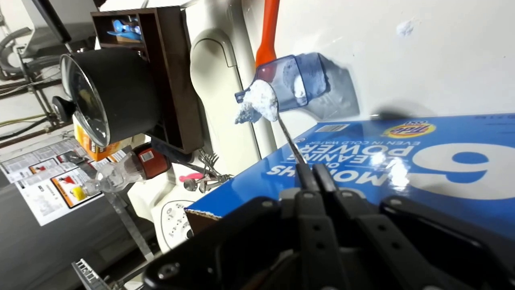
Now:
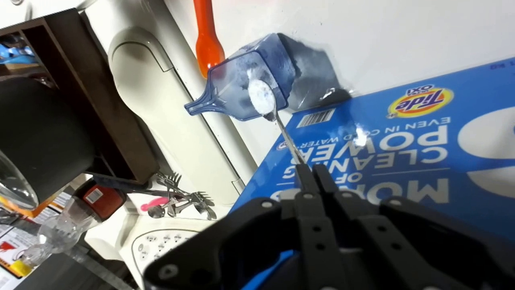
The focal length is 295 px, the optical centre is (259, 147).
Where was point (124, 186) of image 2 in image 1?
[171, 154]
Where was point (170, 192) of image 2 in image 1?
[206, 169]
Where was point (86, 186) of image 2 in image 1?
[143, 147]
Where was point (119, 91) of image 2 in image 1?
[191, 74]
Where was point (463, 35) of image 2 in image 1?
[460, 87]
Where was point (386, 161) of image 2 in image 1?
[359, 160]
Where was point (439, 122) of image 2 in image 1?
[411, 143]
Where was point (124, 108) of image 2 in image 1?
[191, 88]
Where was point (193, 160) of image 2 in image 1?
[231, 145]
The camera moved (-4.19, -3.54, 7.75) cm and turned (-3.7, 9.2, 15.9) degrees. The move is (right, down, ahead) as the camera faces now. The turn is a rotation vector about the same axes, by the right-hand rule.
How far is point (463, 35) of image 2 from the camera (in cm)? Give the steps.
In image 1: (460, 87)
Lens distortion: small
Corrected for the turn = (460, 87) rotated by (3.7, -9.2, -15.9) degrees = (376, 30)
Disparity in x = 376 - 463 = -87 px
Pixels from centre = 376 - 259 = 117 px
Depth = (focal length * move right - pixels from centre * move ahead) / disparity = (295 * (-4.19) - 117 * 7.75) / (-87) = (-1236.05 - 906.75) / (-87) = -2142.8 / (-87) = 24.6 cm
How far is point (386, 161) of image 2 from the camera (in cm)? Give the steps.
In image 1: (359, 160)
Lens distortion: small
Corrected for the turn = (359, 160) rotated by (3.7, -9.2, -15.9) degrees = (306, 121)
Disparity in x = 306 - 386 = -80 px
Pixels from centre = 306 - 259 = 47 px
Depth = (focal length * move right - pixels from centre * move ahead) / disparity = (295 * (-4.19) - 47 * 7.75) / (-80) = (-1236.05 - 364.25) / (-80) = -1600.3 / (-80) = 20.0 cm
